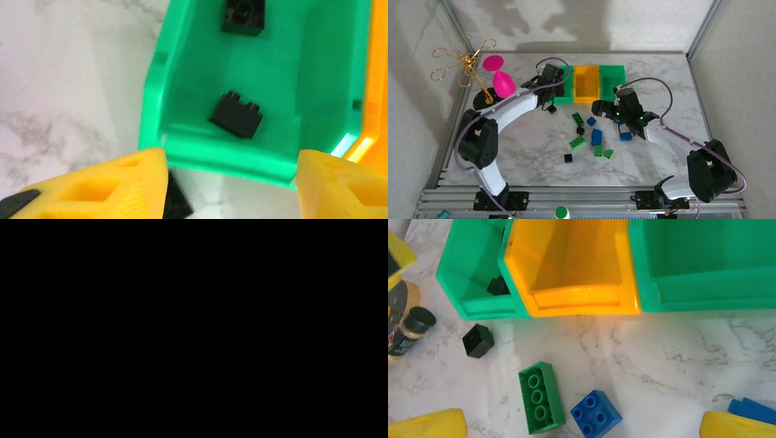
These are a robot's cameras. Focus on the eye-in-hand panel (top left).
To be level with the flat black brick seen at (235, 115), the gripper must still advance nine centimetres.
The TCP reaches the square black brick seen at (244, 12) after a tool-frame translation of one centimetre right, one centimetre up and fifteen centimetres forward.
